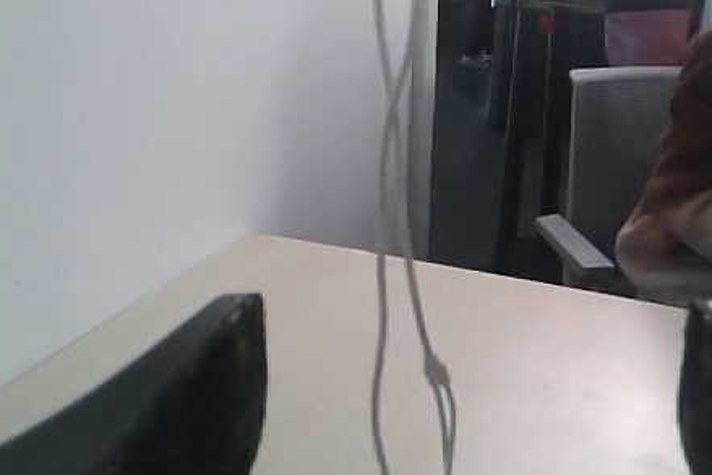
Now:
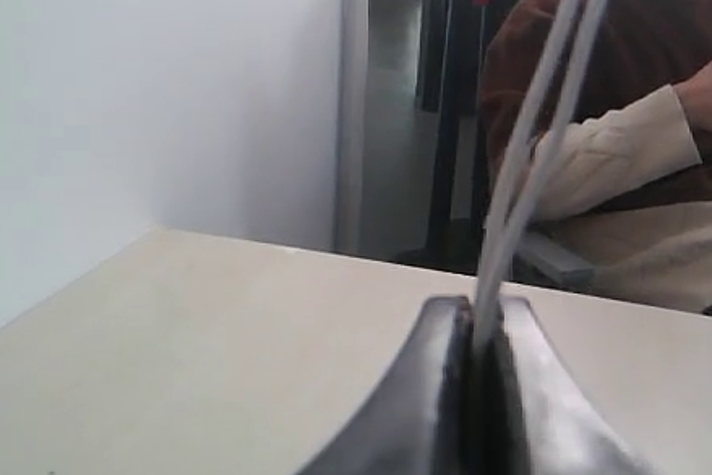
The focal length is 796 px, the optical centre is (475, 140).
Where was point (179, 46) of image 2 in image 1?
[270, 73]
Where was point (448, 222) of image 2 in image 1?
[515, 240]
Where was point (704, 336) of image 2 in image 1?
out of view
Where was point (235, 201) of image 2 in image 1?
[316, 210]
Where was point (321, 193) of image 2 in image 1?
[393, 206]
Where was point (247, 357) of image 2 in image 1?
[323, 337]
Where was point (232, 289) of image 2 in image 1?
[312, 282]
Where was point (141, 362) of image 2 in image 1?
hidden
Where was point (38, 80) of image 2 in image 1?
[157, 102]
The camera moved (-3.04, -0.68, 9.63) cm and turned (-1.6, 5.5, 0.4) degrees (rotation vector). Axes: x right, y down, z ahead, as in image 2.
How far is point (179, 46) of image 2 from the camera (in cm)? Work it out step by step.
Match in image 1: (270, 73)
Lens distortion: small
Corrected for the turn = (270, 73) rotated by (1.6, -5.5, -0.4) degrees = (185, 50)
Shift in x = 185 - 179 = 6 px, too small to triangulate
Depth by eye ≈ 83.2 cm
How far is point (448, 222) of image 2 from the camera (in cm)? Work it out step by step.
Match in image 1: (515, 240)
Lens distortion: small
Corrected for the turn = (515, 240) rotated by (1.6, -5.5, -0.4) degrees = (439, 217)
Shift in x = 439 - 448 = -9 px, too small to triangulate
Depth by eye ≈ 235.1 cm
